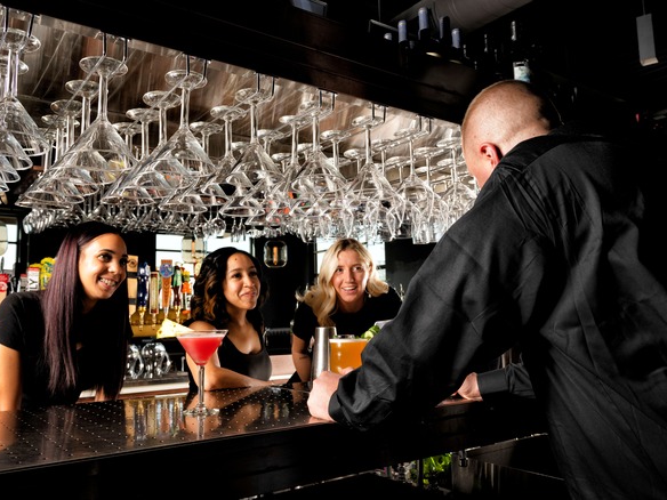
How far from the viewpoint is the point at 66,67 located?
169 centimetres

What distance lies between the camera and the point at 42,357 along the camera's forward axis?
87.9 inches

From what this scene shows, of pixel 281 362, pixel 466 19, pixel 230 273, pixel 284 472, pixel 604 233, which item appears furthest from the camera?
pixel 281 362

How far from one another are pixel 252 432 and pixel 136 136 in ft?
5.76

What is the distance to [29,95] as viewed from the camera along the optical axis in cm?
187

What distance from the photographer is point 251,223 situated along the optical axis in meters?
2.39

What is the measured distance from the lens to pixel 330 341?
70.7 inches

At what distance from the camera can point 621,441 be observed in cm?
98

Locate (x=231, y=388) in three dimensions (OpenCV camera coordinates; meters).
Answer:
(-0.37, 0.50, 2.08)

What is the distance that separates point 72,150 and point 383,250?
8482 millimetres

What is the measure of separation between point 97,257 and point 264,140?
85cm

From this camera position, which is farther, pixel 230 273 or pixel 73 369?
pixel 230 273

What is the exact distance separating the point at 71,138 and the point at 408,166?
64.6 inches

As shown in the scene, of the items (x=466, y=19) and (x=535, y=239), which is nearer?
(x=535, y=239)

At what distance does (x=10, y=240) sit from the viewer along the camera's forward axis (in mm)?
7210

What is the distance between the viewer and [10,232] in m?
7.21

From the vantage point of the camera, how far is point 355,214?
2640 mm

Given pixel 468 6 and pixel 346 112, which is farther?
pixel 468 6

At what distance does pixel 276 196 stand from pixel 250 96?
0.40m

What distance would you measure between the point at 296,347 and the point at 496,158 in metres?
2.26

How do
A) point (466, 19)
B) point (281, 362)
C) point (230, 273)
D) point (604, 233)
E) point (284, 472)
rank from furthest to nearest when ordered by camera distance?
point (281, 362) > point (466, 19) > point (230, 273) > point (284, 472) > point (604, 233)

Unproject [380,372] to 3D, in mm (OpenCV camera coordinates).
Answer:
(87, 225, 1057)

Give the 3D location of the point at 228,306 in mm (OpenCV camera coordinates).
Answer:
(-540, 292, 2966)
